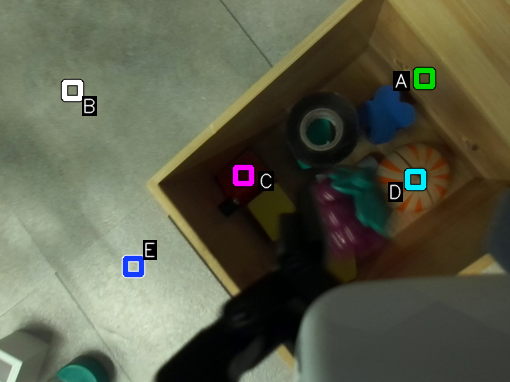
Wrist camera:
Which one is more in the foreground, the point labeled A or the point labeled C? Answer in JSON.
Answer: {"result": "point labeled A"}
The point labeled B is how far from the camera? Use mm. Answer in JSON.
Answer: {"result_mm": 389}
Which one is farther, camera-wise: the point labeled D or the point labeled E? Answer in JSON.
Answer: {"result": "point labeled E"}
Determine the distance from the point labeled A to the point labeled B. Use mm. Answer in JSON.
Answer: {"result_mm": 332}
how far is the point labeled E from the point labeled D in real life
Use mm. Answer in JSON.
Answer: {"result_mm": 281}
